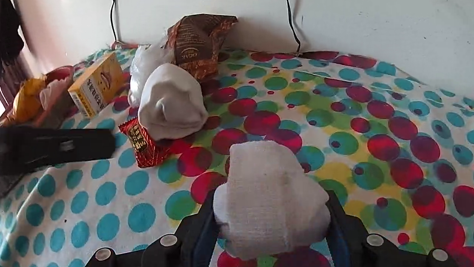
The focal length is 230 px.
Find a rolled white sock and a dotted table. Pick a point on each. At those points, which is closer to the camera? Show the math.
Rolled white sock: at (269, 201), depth ≈ 8.7 cm
Dotted table: at (405, 182), depth ≈ 14.8 cm
Comparison: 8.7 < 14.8
Closer: rolled white sock
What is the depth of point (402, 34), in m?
0.215
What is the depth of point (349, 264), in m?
0.066
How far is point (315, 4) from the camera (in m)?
0.233
